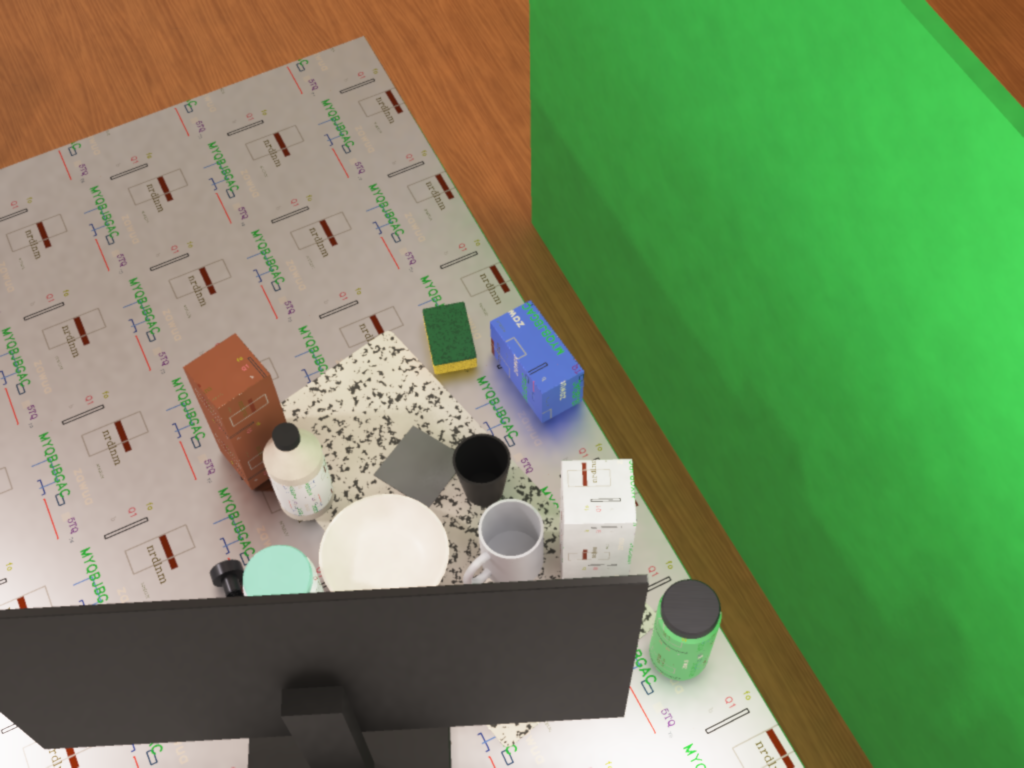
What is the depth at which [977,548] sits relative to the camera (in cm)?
149.3

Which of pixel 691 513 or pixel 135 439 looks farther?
pixel 691 513

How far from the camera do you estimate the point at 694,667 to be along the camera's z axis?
146.0 centimetres

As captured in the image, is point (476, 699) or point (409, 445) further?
point (409, 445)

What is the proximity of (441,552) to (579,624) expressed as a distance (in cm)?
45.9

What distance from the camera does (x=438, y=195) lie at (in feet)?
6.066

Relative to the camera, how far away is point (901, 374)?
1.493 metres

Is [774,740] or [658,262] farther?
[658,262]

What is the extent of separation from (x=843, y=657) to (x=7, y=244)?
133.7 centimetres

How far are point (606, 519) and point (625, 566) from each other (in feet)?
0.395

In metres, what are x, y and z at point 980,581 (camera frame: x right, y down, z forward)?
(0.529, 0.223, 1.517)

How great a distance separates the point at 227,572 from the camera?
153.6cm

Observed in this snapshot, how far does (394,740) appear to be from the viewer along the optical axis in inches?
57.52

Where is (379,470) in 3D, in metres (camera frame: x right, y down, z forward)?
(-0.161, 0.105, 1.633)

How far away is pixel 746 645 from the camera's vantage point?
218.4 centimetres

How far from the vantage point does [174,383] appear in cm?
170.5

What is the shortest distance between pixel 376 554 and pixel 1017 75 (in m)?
1.909
